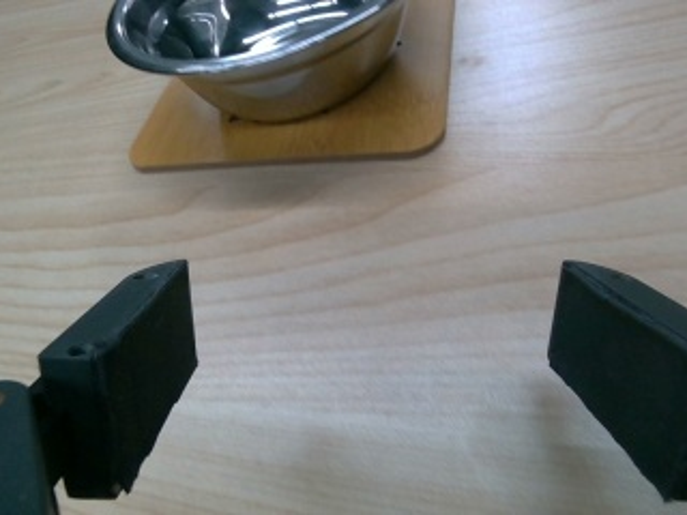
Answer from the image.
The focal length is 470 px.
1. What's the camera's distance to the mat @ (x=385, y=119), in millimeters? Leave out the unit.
182
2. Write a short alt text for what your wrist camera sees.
A shiny metal bowl sits on a brown wooden board on a pale wood-grain table, with dark gripper fingers in the foreground.
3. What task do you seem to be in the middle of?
Possibly reaching for a metal bowl
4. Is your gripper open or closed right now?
Open
